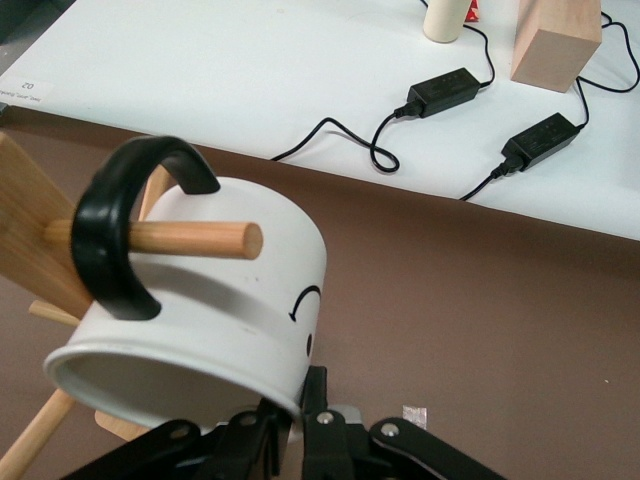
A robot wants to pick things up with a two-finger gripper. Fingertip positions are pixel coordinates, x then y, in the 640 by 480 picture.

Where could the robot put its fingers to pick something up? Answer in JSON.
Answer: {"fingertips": [[509, 134], [549, 167]]}

